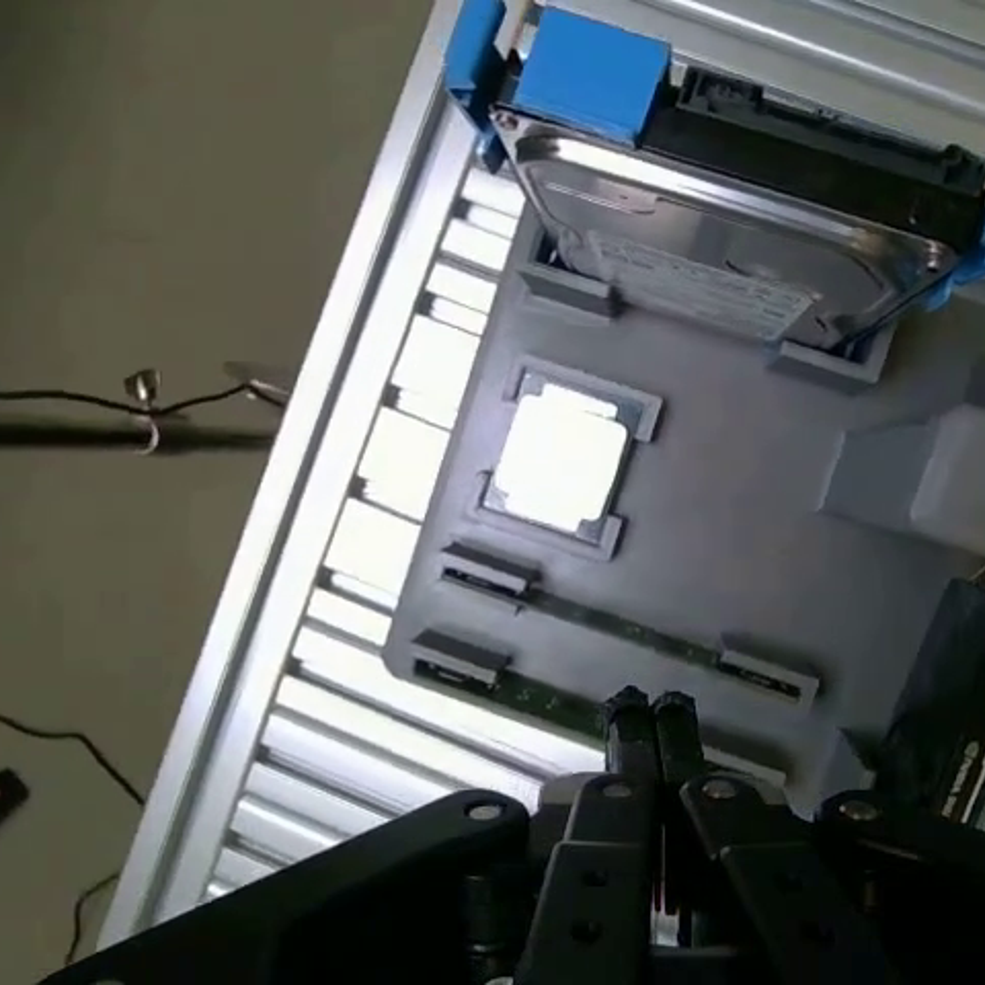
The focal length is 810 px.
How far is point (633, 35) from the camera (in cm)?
15.3
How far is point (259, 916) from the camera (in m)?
0.079
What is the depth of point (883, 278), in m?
0.171
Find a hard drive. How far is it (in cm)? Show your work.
Pixel: (760, 220)
Edge pixels: (499, 136), (949, 273)
Span in the image = √((949 − 499)² + (273 − 136)²) = 470 px
Physical span ≈ 10.0 cm
Distance from the camera = focal length × physical span / span in the image = 810 × 10.0 / 470 = 17.2 cm
